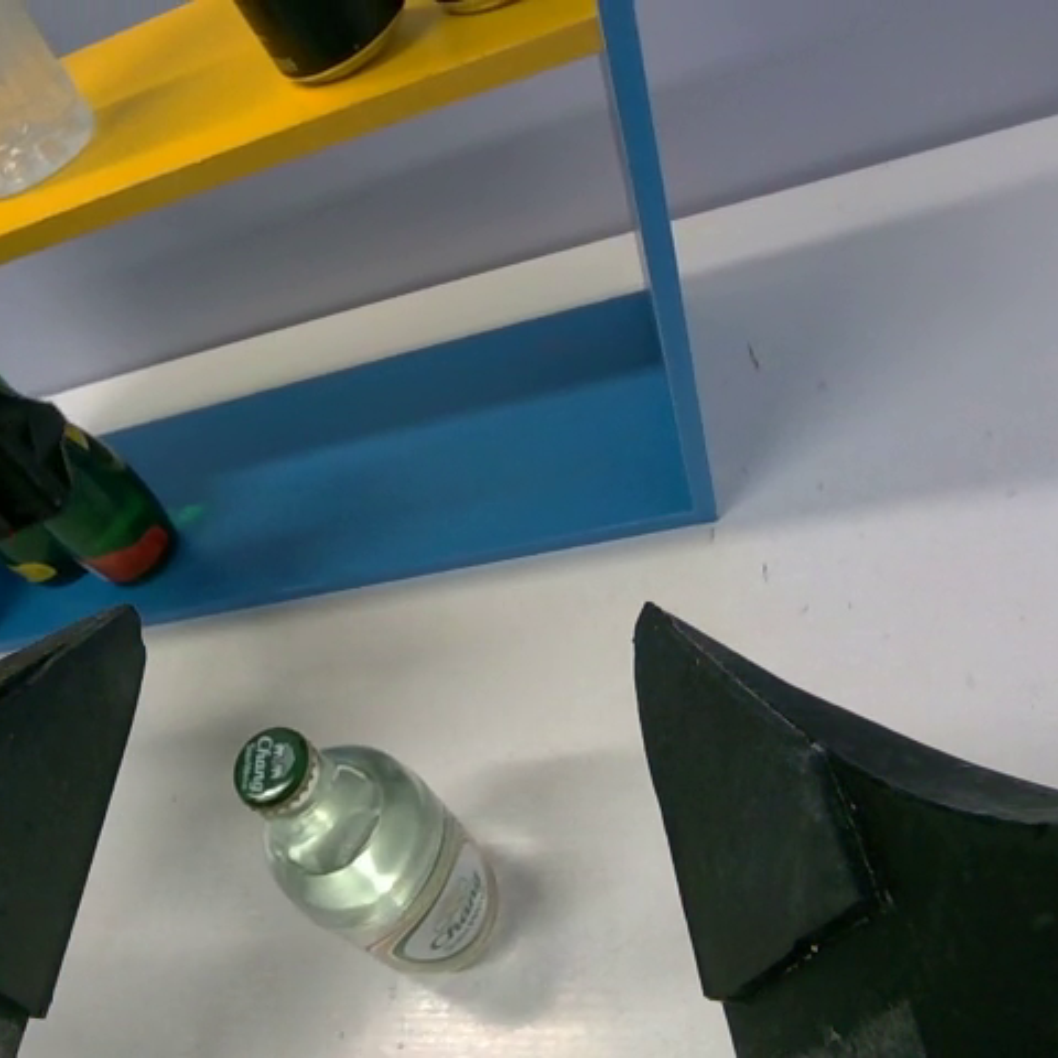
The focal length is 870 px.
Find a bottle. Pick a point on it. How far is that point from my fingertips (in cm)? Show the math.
Where the fingertips would meet: at (383, 632), depth ≈ 14.9 cm
Bottle: at (375, 858), depth ≈ 29.8 cm
Ahead = object depth − fingertip depth = 29.8 − 14.9 = 14.9 cm
Right of the fingertips ≈ -0.8 cm
Down from the fingertips ≈ 9.7 cm
Straight-line distance = √(ahead² + right² + down²) = √(14.9² + (-0.8)² + 9.7²) = 17.8 cm
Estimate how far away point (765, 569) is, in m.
0.44
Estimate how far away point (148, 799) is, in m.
0.49
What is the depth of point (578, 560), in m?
0.49
